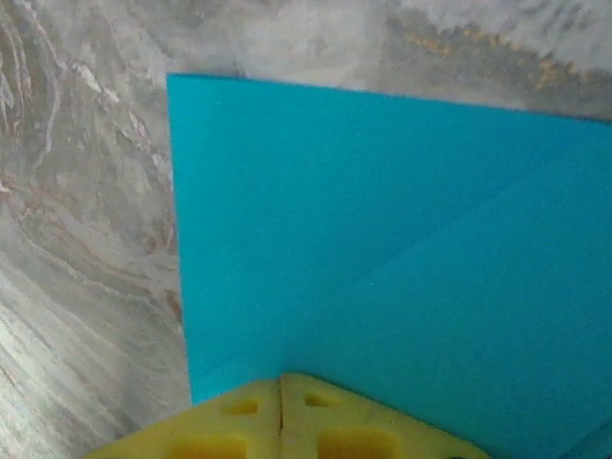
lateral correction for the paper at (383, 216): right
